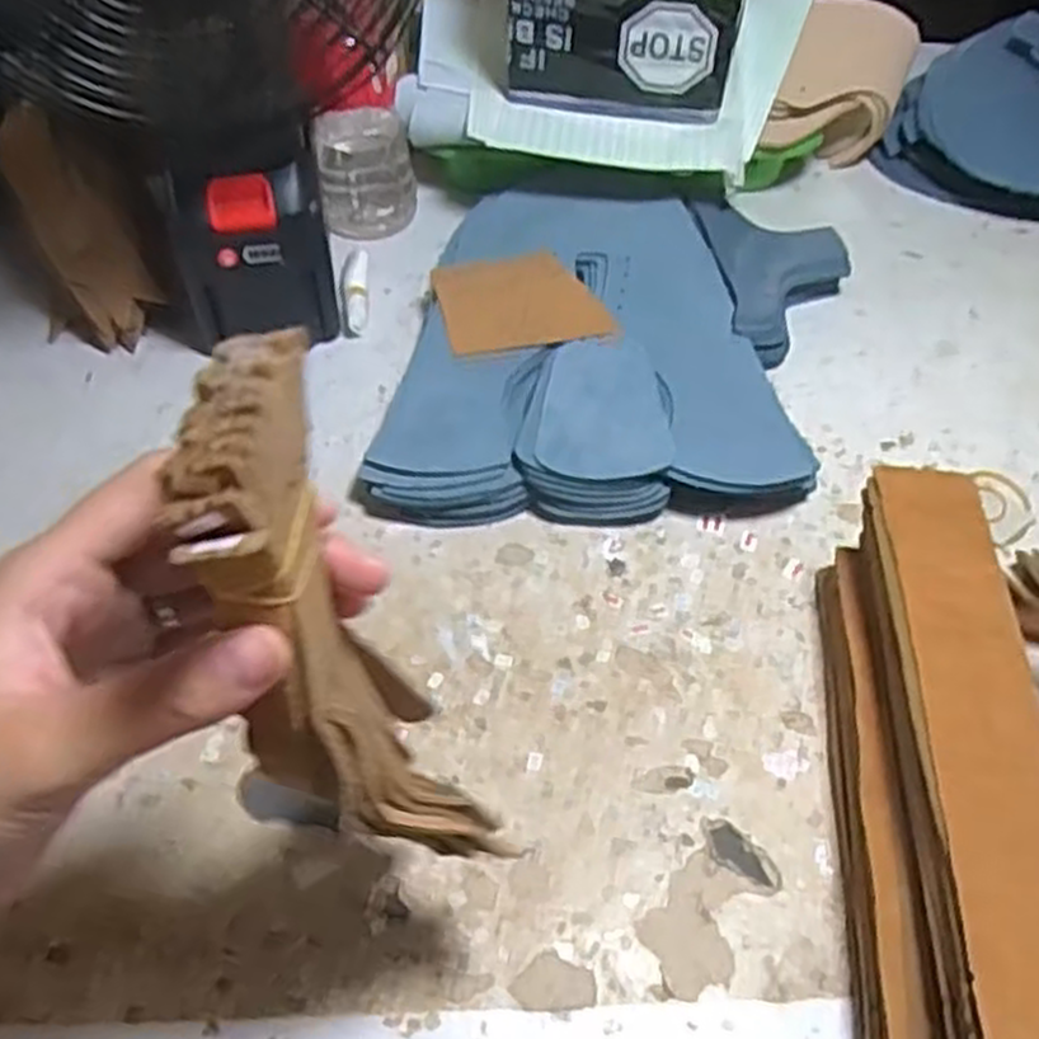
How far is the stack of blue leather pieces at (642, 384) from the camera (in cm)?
53.6
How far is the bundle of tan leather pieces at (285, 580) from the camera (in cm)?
25.3
